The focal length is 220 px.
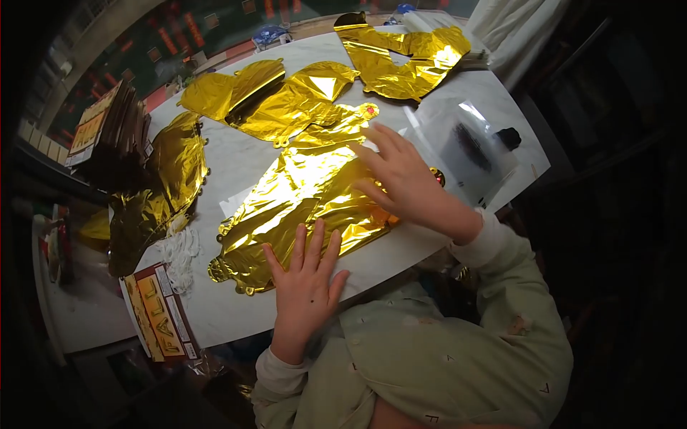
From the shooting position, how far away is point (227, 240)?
0.331 metres

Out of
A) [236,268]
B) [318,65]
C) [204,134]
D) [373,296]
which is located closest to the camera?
[236,268]

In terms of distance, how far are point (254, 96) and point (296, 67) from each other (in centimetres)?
12.5

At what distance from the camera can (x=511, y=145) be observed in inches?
16.74

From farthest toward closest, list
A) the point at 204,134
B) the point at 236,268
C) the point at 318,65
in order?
the point at 318,65
the point at 204,134
the point at 236,268

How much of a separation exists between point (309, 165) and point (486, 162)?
38.0 cm

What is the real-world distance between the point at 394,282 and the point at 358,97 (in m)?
0.443

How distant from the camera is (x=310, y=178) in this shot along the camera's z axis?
0.367 metres

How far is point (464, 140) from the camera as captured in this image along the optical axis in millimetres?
419

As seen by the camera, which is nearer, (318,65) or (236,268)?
(236,268)

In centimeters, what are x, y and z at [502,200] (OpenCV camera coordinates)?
(34.2, -1.4, 39.8)

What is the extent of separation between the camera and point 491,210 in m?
0.387

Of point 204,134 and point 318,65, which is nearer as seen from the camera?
point 204,134

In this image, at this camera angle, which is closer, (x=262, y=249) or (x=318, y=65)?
(x=262, y=249)

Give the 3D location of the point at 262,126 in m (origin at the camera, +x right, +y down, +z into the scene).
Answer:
(-0.166, -0.158, 0.387)

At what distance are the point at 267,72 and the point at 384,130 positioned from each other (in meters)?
0.327

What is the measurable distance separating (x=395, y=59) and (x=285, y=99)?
294 millimetres

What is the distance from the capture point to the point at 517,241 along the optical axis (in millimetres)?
273

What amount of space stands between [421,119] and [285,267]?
0.387 meters

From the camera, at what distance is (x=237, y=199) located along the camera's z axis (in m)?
0.352

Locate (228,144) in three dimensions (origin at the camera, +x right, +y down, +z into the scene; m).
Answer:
(-0.230, -0.122, 0.371)

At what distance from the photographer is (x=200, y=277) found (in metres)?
0.313

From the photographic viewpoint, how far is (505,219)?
79.3 cm
